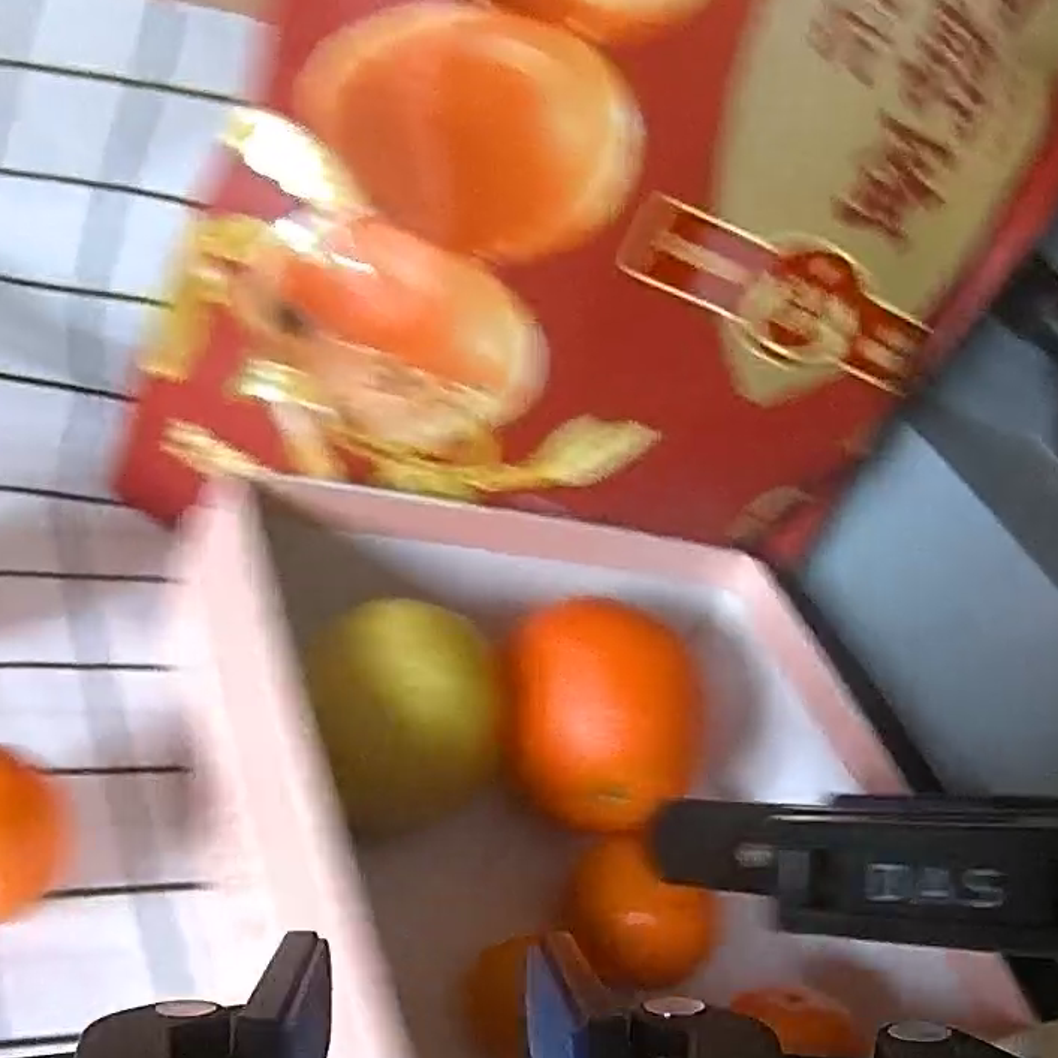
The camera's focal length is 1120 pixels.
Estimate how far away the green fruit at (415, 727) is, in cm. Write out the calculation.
Real size ~ 5.8 cm
Edge pixels: (381, 600), (440, 816)
Size in pixels = sqrt((440 - 381)**2 + (816 - 600)**2) = 224 px
Depth = focal length * real size / size in pixels = 1120 * 5.8 / 224 = 29.0 cm
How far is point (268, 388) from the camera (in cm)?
33.2
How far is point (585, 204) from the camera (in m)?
0.286
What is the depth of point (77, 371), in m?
0.352
